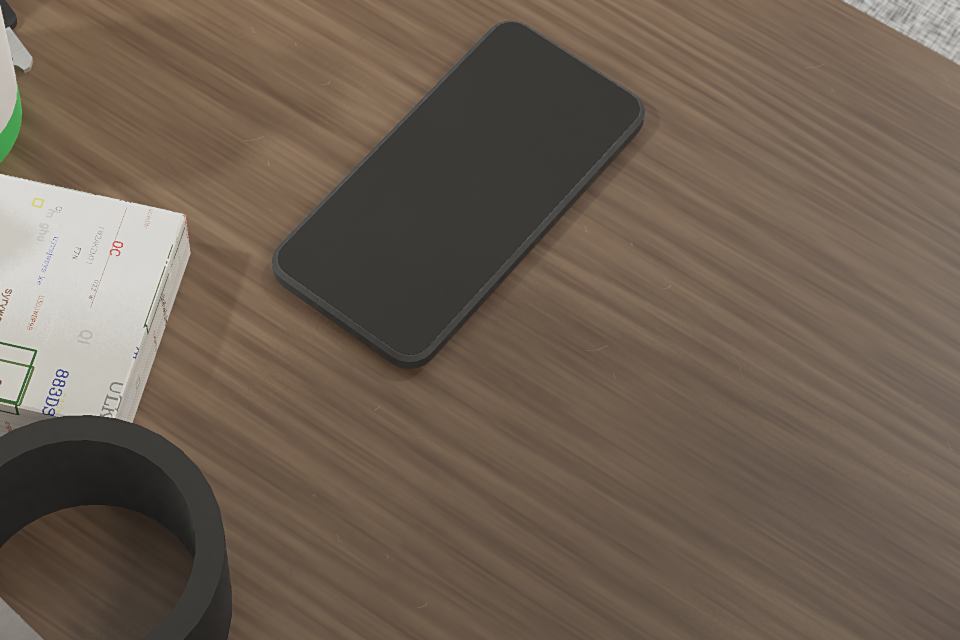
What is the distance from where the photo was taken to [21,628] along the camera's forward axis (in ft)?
1.953

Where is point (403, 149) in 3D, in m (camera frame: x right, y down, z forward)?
(-0.028, -0.062, 0.887)

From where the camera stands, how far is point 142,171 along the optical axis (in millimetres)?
888

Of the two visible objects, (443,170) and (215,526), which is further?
(443,170)

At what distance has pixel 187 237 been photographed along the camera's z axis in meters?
0.859

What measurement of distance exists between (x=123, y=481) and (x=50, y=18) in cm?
21.1

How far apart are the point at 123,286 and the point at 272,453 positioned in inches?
3.02

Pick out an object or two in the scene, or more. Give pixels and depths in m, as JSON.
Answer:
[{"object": "phone", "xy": [458, 193], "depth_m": 0.878}]

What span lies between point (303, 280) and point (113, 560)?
0.121 metres

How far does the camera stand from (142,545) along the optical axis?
0.813m

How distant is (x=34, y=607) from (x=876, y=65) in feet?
1.231

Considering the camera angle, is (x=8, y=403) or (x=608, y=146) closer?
(x=8, y=403)

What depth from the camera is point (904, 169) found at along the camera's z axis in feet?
2.955

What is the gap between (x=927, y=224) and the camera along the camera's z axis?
88.9cm

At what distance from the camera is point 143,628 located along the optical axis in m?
0.799

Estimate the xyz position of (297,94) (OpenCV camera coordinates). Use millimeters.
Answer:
(-68, -84, 907)

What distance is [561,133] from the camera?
893 millimetres

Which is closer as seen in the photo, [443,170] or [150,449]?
[150,449]
